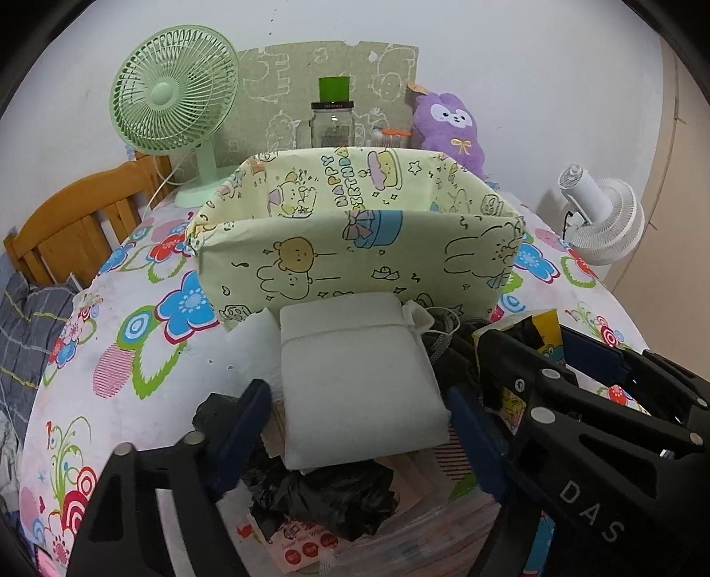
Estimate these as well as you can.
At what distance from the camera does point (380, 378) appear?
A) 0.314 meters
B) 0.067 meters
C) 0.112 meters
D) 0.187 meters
C) 0.112 meters
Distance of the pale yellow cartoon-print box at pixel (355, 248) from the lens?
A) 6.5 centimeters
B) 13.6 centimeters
B) 13.6 centimeters
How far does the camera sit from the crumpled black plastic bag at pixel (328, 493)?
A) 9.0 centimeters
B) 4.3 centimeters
A) 9.0 centimeters
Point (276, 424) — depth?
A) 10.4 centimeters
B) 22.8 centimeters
A) 10.4 centimeters
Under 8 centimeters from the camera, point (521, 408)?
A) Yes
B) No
B) No
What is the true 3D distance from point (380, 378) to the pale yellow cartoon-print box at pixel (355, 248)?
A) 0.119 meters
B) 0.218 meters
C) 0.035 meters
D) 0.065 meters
D) 0.065 meters
